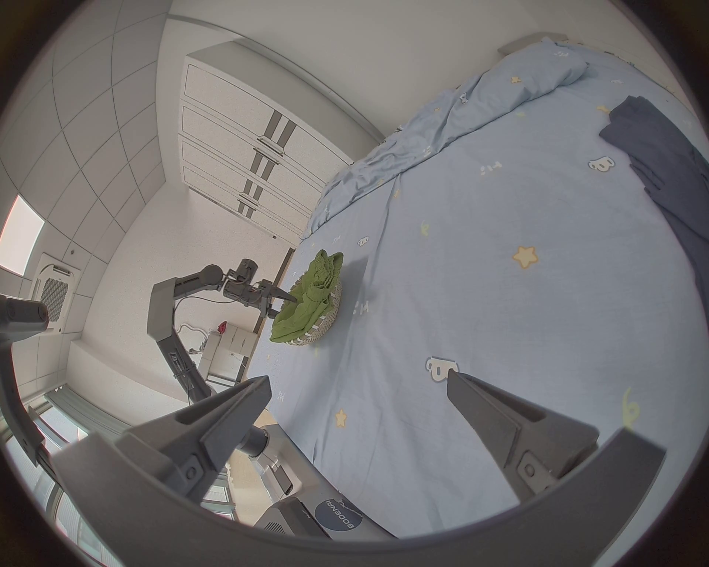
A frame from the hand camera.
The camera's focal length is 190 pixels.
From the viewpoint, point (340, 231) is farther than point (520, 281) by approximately 0.59 m.
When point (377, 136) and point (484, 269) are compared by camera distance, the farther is point (377, 136).
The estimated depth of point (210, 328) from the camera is 2.69 m.
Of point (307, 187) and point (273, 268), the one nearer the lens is point (307, 187).
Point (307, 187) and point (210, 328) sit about 2.78 m from each other.
